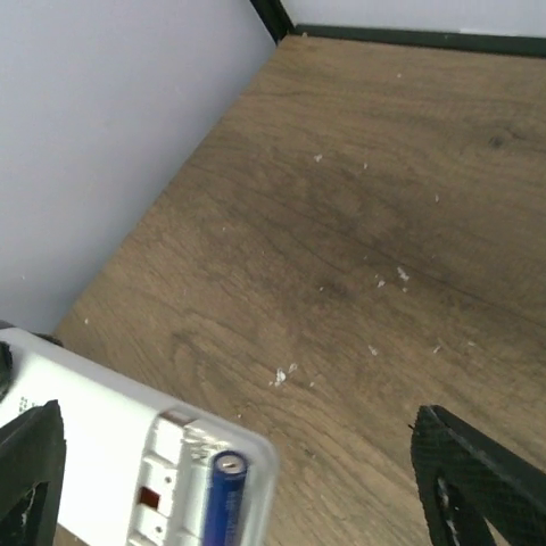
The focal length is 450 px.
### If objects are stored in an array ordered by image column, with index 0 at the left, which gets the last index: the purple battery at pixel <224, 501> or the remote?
The purple battery.

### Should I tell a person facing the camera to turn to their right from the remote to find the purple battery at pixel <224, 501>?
No.

